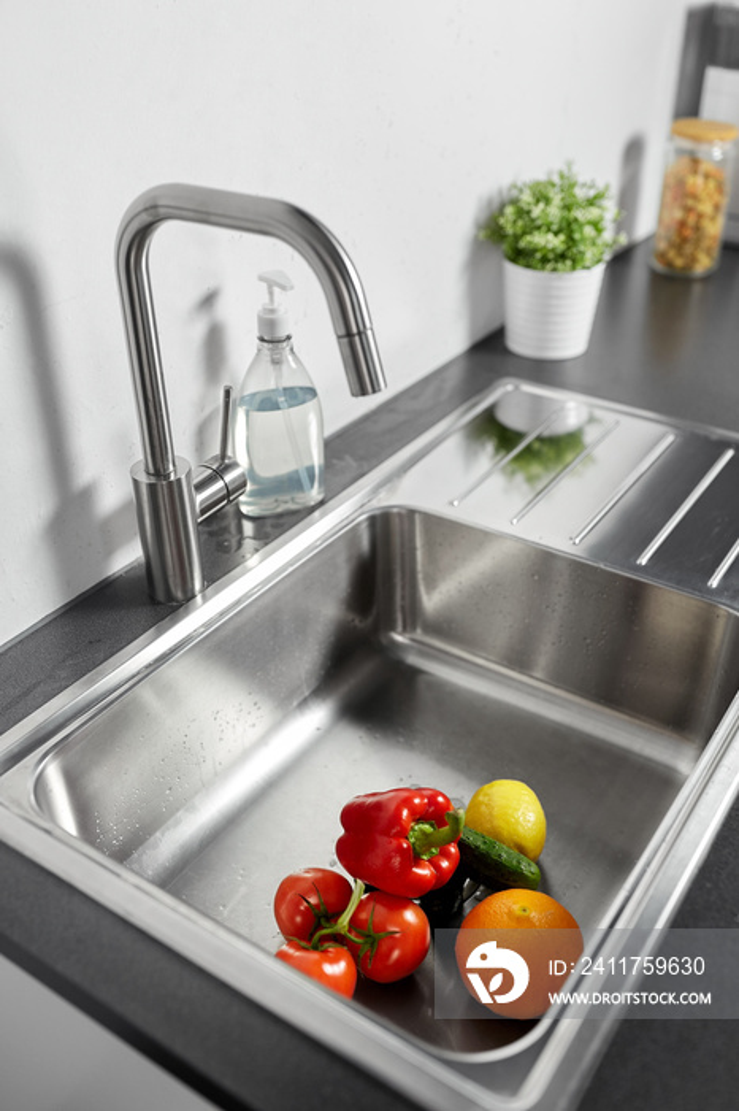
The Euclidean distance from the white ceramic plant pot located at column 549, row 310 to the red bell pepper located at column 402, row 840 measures sixty-seven centimetres.
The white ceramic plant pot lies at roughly one hundred fifty-six centimetres from the camera.
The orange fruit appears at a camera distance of one hundred five centimetres.
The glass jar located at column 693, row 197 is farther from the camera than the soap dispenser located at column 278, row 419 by fifty-three centimetres.
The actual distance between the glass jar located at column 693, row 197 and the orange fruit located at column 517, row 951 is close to one hundred two centimetres.
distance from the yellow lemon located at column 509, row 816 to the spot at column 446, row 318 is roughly fifty-eight centimetres
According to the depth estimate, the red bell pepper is one hundred five centimetres from the camera.
